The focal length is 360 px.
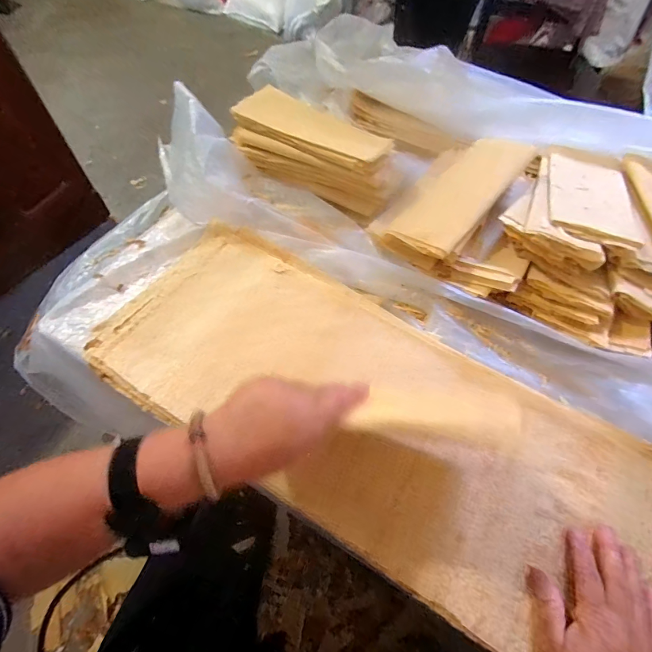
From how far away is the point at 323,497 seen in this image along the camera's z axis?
0.393 m

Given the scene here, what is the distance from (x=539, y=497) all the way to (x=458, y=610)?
149 millimetres

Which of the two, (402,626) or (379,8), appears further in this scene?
(379,8)

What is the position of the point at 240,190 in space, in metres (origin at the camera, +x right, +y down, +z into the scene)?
(-0.135, -0.215, 0.576)

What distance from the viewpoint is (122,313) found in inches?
20.33

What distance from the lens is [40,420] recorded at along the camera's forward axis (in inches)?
36.51

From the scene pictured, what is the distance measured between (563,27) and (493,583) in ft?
5.175

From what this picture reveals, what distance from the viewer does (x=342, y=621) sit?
28.76 inches

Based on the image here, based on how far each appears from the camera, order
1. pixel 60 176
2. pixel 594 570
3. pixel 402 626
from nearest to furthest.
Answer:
pixel 594 570, pixel 402 626, pixel 60 176

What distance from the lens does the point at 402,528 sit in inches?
15.12

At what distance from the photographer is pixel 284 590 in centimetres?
75.6

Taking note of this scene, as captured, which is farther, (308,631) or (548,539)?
(308,631)

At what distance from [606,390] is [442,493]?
26.5 centimetres

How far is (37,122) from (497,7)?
1.442 meters

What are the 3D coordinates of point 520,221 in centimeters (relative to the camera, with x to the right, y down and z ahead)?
(27.4, -14.8, 51.5)

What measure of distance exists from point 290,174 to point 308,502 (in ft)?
1.708

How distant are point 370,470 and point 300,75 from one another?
0.805 m

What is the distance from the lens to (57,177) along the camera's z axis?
1089mm

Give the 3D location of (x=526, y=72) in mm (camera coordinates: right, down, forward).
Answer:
(714, -902, 1293)

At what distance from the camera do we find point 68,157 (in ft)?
3.612

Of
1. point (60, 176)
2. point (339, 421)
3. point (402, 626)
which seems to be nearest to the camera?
point (339, 421)

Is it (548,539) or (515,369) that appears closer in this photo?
(548,539)

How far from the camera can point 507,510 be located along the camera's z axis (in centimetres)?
39.4
